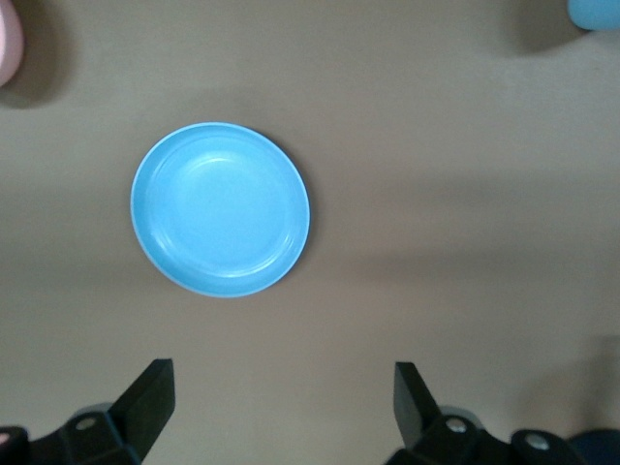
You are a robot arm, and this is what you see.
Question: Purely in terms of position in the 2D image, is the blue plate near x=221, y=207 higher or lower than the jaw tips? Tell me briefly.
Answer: In the 2D image, the blue plate near x=221, y=207 appears higher than the jaw tips.

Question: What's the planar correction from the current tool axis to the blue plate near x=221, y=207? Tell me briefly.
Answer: You'd move 9.1cm to the left and 5.9cm up.

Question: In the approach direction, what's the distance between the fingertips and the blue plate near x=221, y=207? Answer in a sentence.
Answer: The along-axis distance from the fingertips to the blue plate near x=221, y=207 works out to 27.4cm.

